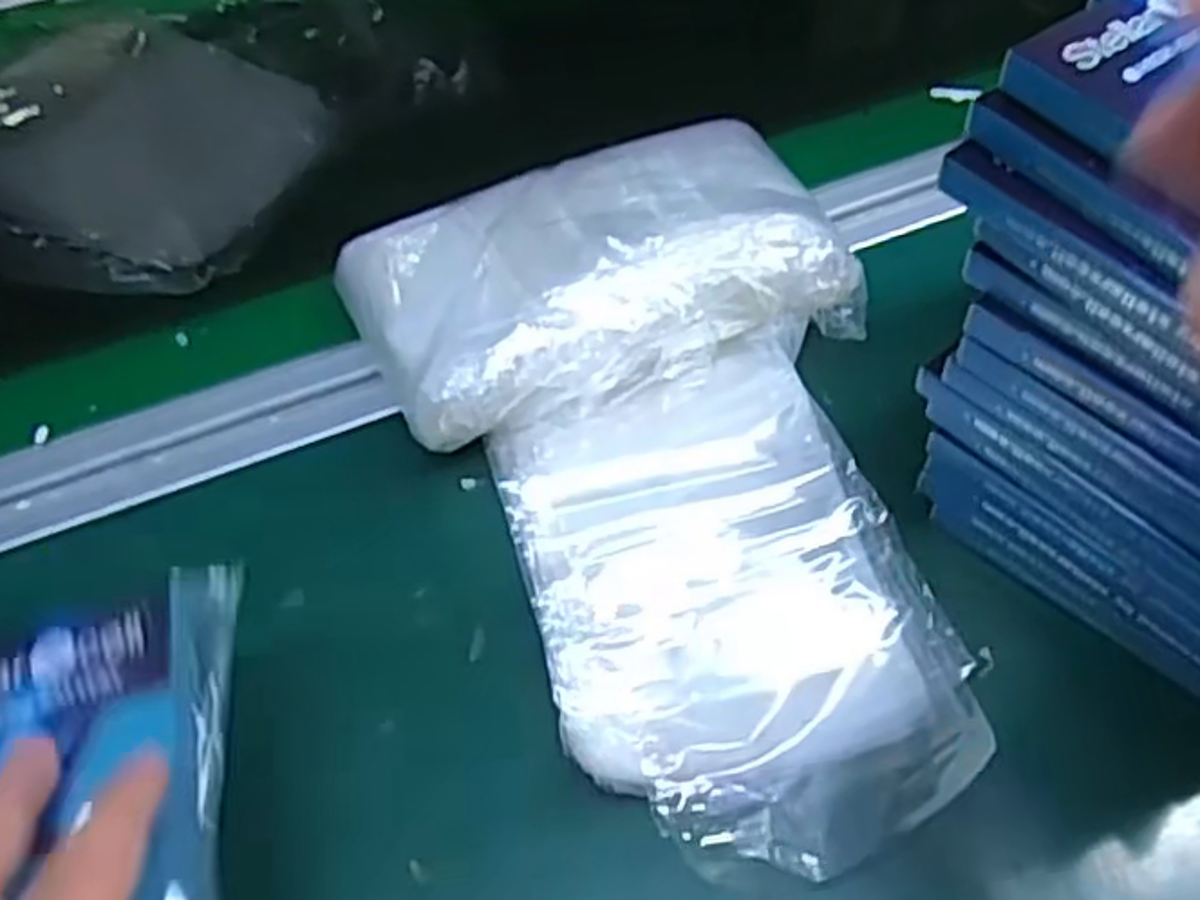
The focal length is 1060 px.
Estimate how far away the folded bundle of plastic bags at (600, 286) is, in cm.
41.4
